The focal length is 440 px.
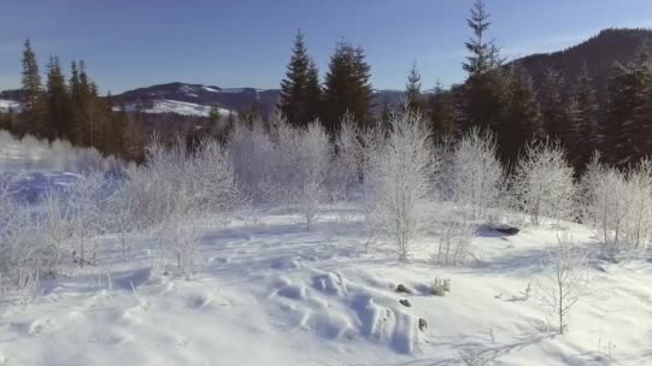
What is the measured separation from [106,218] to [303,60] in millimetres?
20847

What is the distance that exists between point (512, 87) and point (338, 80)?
30.2 ft

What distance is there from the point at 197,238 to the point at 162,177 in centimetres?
417

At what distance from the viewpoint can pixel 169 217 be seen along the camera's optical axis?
7.93 metres

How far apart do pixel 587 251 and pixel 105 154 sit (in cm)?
3440

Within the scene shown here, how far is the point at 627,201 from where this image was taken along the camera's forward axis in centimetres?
1039

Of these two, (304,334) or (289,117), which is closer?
(304,334)

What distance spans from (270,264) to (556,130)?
80.6ft

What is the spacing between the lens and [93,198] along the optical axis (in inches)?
322

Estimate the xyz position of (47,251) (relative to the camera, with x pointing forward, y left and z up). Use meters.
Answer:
(5.68, 3.60, -0.88)

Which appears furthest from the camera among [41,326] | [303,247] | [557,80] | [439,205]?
[557,80]

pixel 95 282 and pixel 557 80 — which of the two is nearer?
pixel 95 282

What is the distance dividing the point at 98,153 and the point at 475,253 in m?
26.3

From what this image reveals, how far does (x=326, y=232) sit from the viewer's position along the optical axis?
30.1ft

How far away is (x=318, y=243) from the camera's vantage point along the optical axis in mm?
8032

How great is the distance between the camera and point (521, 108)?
69.2ft

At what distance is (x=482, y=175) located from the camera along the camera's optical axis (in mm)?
12456

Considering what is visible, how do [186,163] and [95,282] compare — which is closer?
[95,282]

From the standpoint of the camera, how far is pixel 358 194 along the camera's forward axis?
16.0 metres

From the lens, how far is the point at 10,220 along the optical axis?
5.53m

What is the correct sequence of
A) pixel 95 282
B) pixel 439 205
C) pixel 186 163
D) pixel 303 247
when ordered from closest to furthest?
1. pixel 95 282
2. pixel 303 247
3. pixel 439 205
4. pixel 186 163

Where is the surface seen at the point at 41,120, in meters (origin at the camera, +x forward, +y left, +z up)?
(34.97, 22.78, 4.98)

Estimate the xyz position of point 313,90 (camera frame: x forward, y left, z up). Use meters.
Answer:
(25.81, 0.71, 5.47)
